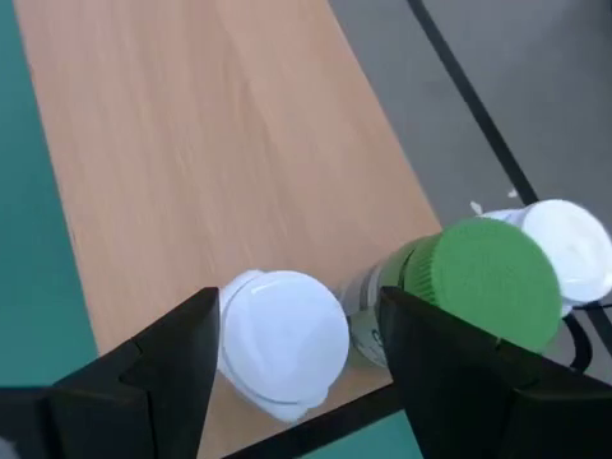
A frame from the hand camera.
If the green cap located at 478,267 had been mistakenly moved to exactly where the white cap located at 286,335 is, which way would it need to go back in the image, left or right? Answer: Right.
If I want a cropped picture showing the green cap located at 478,267 without the white cap located at 286,335, should I cut from the left or right side? Answer: Left.
